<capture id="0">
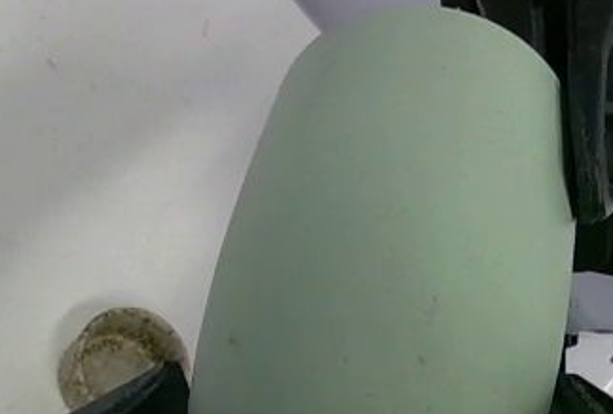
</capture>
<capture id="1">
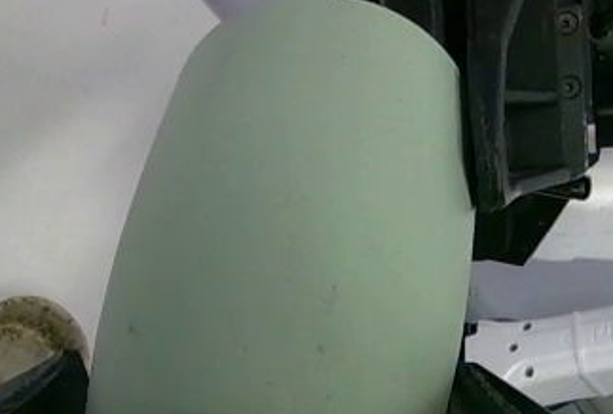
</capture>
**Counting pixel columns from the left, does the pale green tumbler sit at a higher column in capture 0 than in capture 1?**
yes

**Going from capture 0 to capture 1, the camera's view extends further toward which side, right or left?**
right

